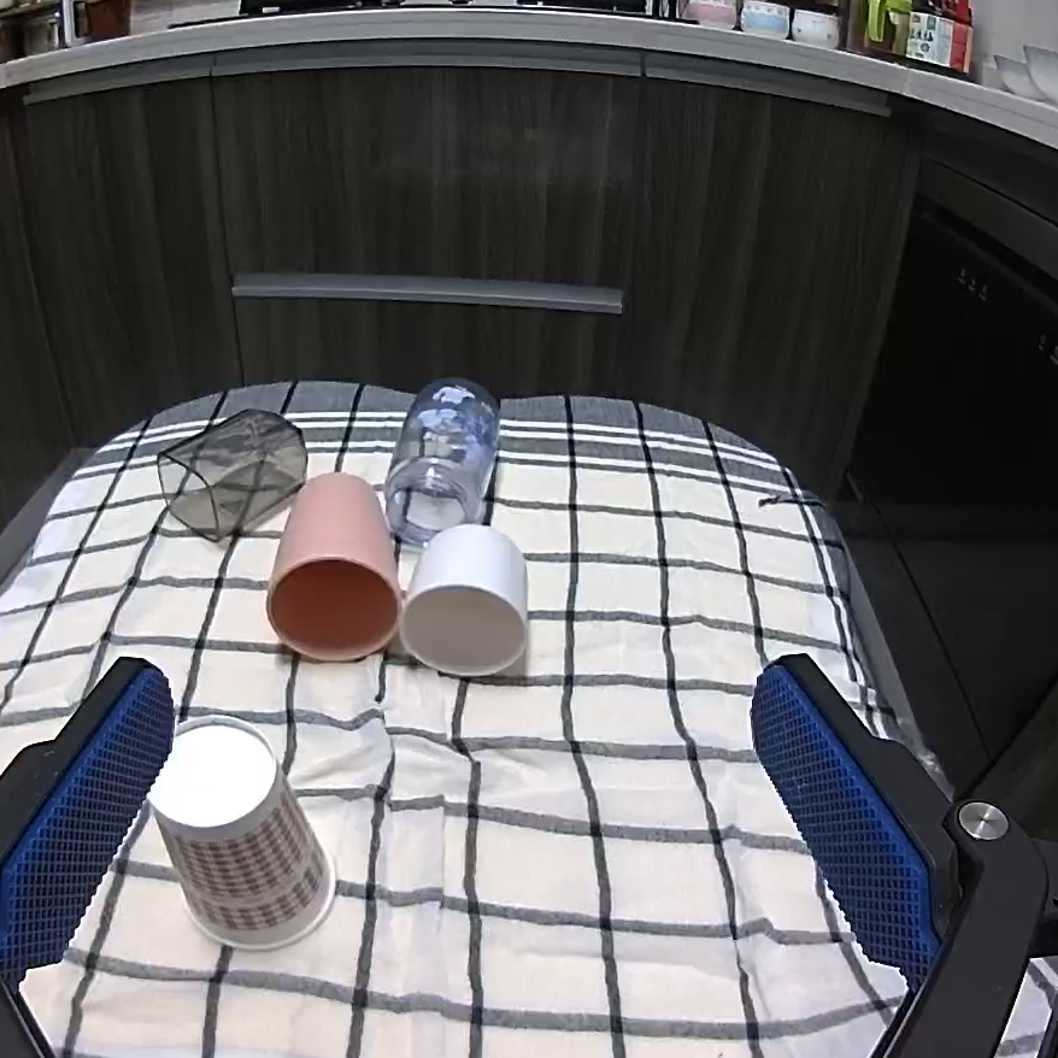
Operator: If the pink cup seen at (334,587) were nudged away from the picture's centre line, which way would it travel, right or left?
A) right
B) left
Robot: B)
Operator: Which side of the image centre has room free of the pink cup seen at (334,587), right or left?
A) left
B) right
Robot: B)
